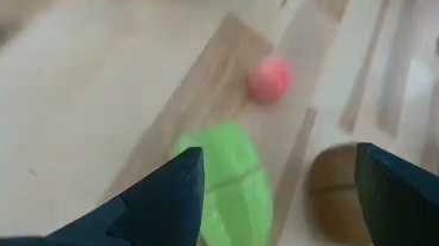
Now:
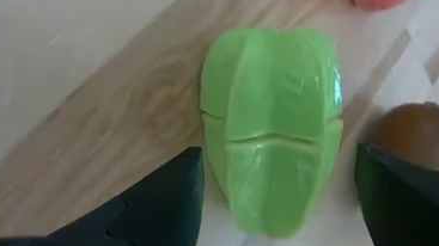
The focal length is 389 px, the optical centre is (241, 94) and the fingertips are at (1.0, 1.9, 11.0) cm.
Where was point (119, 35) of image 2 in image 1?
[115, 162]
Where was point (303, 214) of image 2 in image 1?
[256, 231]
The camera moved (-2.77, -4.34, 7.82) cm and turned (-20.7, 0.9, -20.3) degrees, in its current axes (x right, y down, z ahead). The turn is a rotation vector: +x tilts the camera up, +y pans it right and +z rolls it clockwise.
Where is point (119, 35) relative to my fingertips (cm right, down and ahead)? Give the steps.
In image 1: (115, 162)
Lens distortion: small
With the camera's turn undone = (115, 162) rotated by (20.7, -0.9, 20.3) degrees = (114, -28)
Disparity in y = -28 - 35 = -63 px
Pixels from centre = -28 - 94 = -122 px
Depth = (focal length × move down - pixels from centre × move ahead) / disparity = (389 × (-4.34) - (-122) × 7.82) / (-63) = (-1688.26 - (-954.04)) / (-63) = -734.22 / (-63) = 11.7 cm
Right of the camera = (x - centre x) × depth / focal length = (119 - 241) × 11.7 / 389 = -3.7 cm
Down from the camera = (y - centre y) × depth / focal length = (35 - 94) × 11.7 / 389 = -1.8 cm
Offset = (right, down, depth) - fingertips = (-3.7, -1.8, 11.7) - (1.0, 1.9, 11.0) = (-4.7, -3.7, 0.7) cm
Between the fingers? no
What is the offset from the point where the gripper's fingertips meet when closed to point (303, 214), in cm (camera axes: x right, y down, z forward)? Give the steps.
In image 1: (256, 231)
Lens distortion: small
With the camera's turn undone = (256, 231) rotated by (20.7, -0.9, 20.3) degrees = (228, 84)
Disparity in y = 84 - 214 = -130 px
Pixels from centre = 84 - 94 = -10 px
Depth = (focal length × move down - pixels from centre × move ahead) / disparity = (389 × (-4.34) - (-10) × 7.82) / (-130) = (-1688.26 - (-78.2)) / (-130) = -1610.06 / (-130) = 12.4 cm
Right of the camera = (x - centre x) × depth / focal length = (303 - 241) × 12.4 / 389 = 2.0 cm
Down from the camera = (y - centre y) × depth / focal length = (214 - 94) × 12.4 / 389 = 3.8 cm
Offset = (right, down, depth) - fingertips = (2.0, 3.8, 12.4) - (1.0, 1.9, 11.0) = (1.0, 1.9, 1.4) cm
Between the fingers? no
